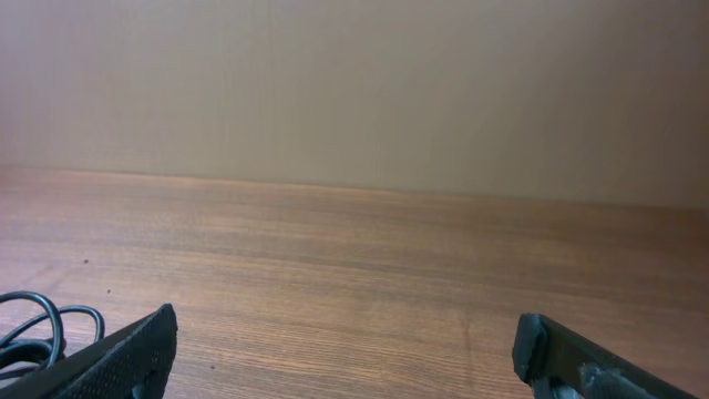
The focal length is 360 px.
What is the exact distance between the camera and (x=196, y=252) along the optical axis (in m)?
0.46

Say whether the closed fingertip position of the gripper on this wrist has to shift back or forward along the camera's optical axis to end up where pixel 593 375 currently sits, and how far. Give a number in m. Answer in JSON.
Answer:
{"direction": "back", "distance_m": 0.026}

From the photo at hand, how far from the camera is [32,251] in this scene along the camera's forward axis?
455 mm

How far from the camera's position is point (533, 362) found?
0.09m

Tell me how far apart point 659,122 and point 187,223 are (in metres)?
0.72

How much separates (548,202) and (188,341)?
568mm

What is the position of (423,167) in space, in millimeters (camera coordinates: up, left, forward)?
(53, -125, 617)

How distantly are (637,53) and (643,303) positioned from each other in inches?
13.80

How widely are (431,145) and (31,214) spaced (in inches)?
25.02

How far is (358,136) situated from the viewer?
0.61m

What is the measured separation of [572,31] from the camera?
0.50 meters

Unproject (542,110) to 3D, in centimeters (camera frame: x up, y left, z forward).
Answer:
(13.6, -29.6, 55.1)

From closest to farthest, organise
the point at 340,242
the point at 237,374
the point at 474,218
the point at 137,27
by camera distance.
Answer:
the point at 237,374 < the point at 340,242 < the point at 474,218 < the point at 137,27

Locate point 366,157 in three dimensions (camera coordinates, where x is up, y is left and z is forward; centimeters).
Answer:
(7.0, -2.6, 62.4)

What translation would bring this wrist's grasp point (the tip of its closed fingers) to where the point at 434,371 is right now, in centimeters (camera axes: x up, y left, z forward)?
(-11.1, -7.1, 20.6)

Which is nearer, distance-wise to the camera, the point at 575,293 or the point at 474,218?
the point at 575,293

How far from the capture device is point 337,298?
1.255ft

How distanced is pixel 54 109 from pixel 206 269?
519 millimetres

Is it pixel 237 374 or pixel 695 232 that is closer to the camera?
pixel 237 374

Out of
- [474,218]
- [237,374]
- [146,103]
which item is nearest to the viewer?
[237,374]

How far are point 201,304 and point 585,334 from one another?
0.38m

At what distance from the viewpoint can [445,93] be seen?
1.843 ft

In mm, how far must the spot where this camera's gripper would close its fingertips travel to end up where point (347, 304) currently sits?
289

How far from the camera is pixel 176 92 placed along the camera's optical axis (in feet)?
2.04

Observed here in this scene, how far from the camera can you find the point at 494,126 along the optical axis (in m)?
0.57

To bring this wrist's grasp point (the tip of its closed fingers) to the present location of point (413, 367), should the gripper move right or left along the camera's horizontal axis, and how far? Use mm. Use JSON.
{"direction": "right", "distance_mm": 54}
